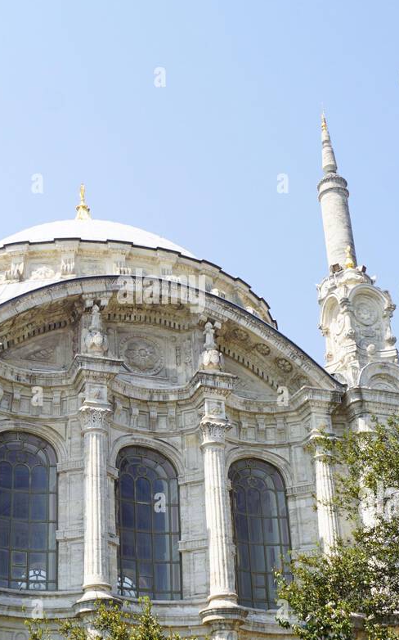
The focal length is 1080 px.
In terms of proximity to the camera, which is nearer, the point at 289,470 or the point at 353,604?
the point at 353,604

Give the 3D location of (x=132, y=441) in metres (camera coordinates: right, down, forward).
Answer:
(-2.14, 3.90, 34.66)

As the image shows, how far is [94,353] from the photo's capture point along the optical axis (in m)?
34.3

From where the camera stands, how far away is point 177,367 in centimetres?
3708

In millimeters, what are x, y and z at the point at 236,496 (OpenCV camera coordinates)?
(1206, 5731, 35237)

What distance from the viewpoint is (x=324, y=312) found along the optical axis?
1585 inches

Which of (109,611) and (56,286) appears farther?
(56,286)

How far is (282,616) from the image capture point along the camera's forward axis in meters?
32.7

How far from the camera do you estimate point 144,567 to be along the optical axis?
32961 mm

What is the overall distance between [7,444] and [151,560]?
18.7ft

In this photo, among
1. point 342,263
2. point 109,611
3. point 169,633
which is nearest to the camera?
point 109,611

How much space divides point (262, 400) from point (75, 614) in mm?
10796

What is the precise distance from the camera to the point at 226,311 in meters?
36.9

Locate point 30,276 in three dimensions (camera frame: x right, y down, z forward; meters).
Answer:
(-6.45, -1.67, 41.19)

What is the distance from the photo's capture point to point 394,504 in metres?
25.7

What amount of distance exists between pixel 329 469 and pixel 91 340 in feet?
28.7

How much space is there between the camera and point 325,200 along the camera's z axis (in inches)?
1800

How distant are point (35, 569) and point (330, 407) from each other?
37.3 feet

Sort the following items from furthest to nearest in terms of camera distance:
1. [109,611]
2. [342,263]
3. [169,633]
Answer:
[342,263] > [169,633] > [109,611]

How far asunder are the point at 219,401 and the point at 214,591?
21.1 ft

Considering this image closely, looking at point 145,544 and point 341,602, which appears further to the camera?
point 145,544

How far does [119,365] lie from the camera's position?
112 ft

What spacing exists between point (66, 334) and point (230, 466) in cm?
700
